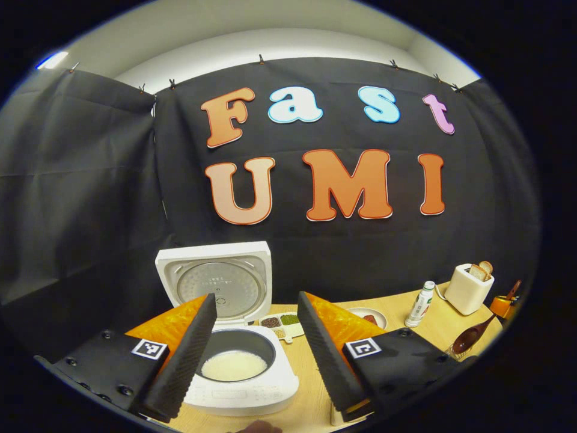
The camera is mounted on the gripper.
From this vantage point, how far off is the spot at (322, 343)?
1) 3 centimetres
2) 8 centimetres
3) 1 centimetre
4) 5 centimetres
2

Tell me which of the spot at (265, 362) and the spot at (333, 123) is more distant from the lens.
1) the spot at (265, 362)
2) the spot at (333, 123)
2

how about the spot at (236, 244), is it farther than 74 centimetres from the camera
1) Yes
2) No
2

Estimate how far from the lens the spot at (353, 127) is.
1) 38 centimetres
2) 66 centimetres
2

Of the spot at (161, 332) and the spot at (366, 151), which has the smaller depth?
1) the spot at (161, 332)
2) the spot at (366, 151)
1

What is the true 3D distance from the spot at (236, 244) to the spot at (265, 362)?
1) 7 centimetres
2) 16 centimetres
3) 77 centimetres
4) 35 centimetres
4

